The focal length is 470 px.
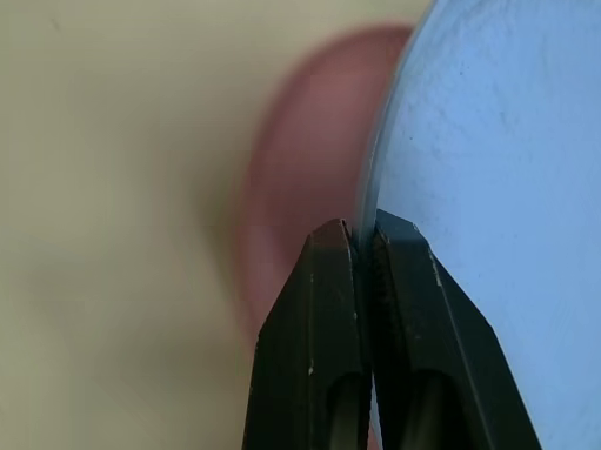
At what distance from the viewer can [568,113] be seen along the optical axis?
0.135 meters

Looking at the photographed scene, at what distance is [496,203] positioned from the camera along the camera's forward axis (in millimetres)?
124

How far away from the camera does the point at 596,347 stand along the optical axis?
0.466ft

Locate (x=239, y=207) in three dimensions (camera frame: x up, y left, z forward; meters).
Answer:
(0.006, 0.021, 0.159)

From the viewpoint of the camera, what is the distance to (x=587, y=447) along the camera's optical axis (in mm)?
144

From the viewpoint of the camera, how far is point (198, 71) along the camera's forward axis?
16.7 cm

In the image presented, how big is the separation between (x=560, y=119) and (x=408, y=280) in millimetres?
96

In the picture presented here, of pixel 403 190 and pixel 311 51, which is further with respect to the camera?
pixel 311 51

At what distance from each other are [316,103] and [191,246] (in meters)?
0.072

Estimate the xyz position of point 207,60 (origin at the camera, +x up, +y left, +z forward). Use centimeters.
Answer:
(6.1, 3.4, 17.0)

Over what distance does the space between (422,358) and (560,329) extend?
9.5 cm

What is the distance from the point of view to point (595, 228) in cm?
13.9

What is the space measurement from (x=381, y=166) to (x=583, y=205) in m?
0.077

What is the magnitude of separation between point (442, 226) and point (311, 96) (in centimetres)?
8.1

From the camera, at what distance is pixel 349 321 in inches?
2.60

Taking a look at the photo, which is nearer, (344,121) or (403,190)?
(403,190)

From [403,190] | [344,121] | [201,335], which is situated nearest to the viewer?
[403,190]

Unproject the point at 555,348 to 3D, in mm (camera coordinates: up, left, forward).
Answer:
(-36, -75, 135)

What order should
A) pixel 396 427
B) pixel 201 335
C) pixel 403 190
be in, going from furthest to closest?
1. pixel 201 335
2. pixel 403 190
3. pixel 396 427

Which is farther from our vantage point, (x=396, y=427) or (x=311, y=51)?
(x=311, y=51)

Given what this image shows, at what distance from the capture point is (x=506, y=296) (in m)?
0.126

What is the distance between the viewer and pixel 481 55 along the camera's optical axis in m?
0.119

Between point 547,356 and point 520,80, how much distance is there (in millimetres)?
80
